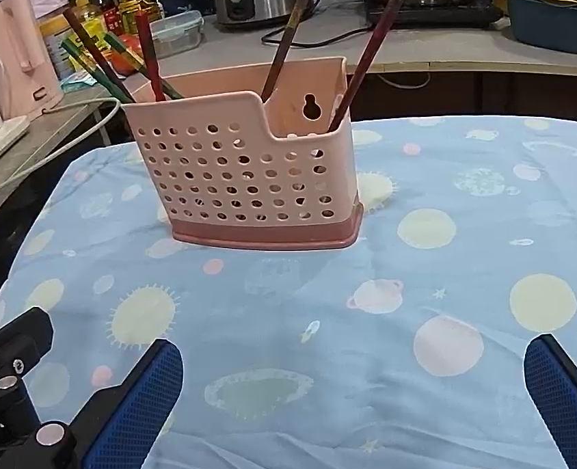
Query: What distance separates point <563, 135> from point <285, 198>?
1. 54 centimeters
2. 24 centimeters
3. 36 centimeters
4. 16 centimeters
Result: 3
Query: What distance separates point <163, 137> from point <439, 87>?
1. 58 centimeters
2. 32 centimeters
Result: 1
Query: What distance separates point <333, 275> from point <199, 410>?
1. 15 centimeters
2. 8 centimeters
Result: 1
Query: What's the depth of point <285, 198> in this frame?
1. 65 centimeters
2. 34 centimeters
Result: 2
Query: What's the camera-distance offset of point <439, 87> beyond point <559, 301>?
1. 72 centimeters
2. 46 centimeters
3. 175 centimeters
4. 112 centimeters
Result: 2
